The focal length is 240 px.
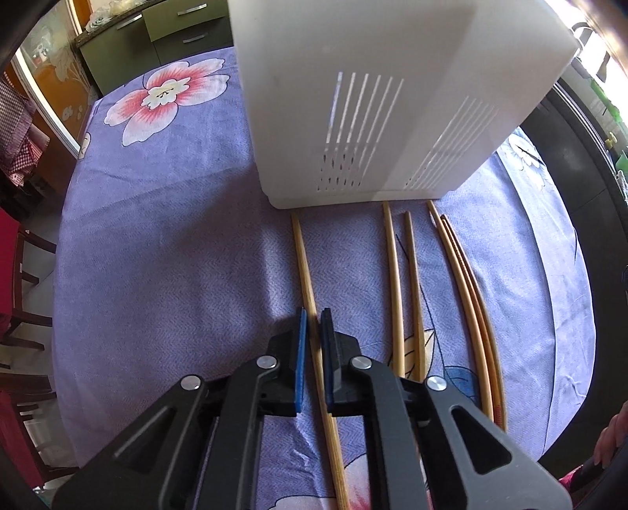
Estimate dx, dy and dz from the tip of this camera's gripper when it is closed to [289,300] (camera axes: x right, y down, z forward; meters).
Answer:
(-0.012, -0.011, 0.001)

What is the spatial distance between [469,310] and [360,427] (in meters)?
0.101

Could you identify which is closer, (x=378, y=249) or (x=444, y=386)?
(x=444, y=386)

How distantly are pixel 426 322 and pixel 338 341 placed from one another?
0.229ft

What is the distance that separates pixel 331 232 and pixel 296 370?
8.8 centimetres

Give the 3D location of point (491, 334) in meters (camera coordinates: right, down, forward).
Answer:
(0.125, 0.054, 0.128)

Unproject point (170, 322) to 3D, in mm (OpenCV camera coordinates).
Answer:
(-84, 38, 121)

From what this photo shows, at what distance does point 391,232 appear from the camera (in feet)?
0.478

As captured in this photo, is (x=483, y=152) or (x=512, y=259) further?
(x=512, y=259)

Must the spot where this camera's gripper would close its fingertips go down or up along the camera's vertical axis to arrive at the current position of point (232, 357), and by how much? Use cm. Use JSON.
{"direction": "down", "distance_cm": 2.0}

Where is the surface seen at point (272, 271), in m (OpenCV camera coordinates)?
(-0.022, 0.008, 0.136)

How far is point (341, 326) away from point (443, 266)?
0.079 meters

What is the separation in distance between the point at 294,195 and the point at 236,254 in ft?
0.158

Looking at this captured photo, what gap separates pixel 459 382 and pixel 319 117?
168 mm

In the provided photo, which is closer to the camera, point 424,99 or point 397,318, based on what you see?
point 424,99

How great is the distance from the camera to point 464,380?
12.1cm

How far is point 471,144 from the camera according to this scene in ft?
0.309

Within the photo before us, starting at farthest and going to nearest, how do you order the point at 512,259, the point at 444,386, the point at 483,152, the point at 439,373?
the point at 512,259 > the point at 439,373 > the point at 483,152 > the point at 444,386

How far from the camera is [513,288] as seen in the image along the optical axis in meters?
0.144

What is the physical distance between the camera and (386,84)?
63mm

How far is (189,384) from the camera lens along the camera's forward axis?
64mm

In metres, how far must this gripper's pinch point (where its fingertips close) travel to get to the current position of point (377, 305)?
0.039

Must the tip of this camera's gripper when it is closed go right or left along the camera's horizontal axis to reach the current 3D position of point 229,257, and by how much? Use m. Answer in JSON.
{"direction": "left", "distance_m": 0.048}

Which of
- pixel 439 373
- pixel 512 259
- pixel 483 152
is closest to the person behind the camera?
pixel 483 152

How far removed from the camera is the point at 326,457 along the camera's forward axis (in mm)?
103

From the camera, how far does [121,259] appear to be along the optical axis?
130 mm

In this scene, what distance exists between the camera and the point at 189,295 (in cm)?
12.8
